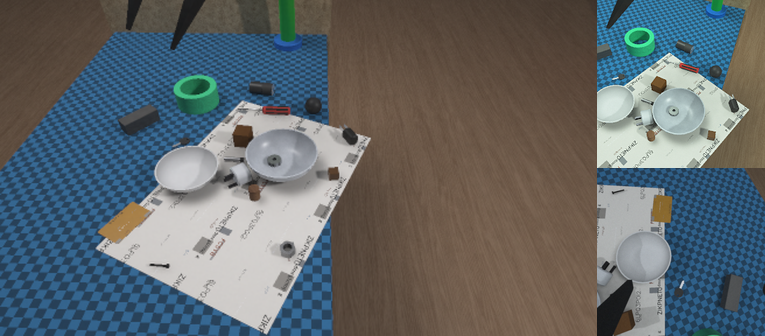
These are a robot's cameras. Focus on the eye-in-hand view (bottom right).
Q: The cube near (625, 323): lateral and vertical shift needed to align the TCP? Round it.
A: left: 14 centimetres, down: 20 centimetres
Q: State the gripper-frame displacement from the fingertips to the key. Round it.
A: left: 3 centimetres, down: 18 centimetres, forward: 19 centimetres
Q: Going by the picture from the wrist, should the gripper shift up or shift down to point at the block near (731, 292)?
A: down
Q: Determine the lateral and vertical displacement of the end effector required to align it with the card in the end effector's frame. Round it.
A: left: 8 centimetres, up: 0 centimetres
